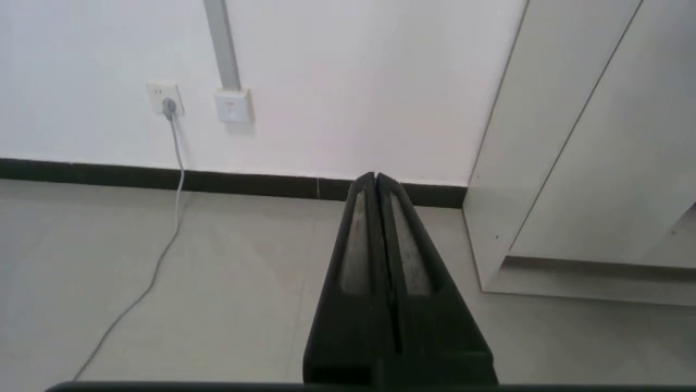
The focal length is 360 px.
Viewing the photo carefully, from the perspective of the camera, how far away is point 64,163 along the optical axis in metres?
0.964

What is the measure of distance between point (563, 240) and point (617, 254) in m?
0.139

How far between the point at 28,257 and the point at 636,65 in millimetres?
1261

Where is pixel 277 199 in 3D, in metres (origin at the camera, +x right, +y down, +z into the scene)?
(-0.193, -0.003, 1.006)

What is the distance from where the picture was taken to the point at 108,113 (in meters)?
0.871

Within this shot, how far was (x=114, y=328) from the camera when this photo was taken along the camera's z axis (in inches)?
29.22

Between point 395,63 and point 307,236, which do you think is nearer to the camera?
point 395,63

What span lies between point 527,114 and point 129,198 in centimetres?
101.1

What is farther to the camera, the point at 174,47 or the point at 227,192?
the point at 227,192

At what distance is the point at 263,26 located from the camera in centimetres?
73.1

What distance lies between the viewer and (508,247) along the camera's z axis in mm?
720

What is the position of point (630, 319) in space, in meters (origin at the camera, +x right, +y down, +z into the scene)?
(0.686, 0.285, 0.833)

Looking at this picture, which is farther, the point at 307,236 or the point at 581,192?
the point at 307,236

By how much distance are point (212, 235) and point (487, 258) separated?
68.6 cm

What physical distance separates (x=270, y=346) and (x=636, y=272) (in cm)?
89.7

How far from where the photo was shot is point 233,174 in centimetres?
96.7

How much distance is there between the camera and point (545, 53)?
0.599 metres

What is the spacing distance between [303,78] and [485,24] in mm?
399

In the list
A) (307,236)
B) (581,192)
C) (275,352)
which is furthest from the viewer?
(307,236)

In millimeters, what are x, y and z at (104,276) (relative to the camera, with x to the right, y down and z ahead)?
(-566, 177, 823)

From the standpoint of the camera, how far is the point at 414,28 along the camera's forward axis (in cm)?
72.4

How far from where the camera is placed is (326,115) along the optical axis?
85.4 cm

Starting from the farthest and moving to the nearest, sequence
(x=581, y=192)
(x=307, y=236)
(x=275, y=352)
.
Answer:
(x=307, y=236) → (x=275, y=352) → (x=581, y=192)
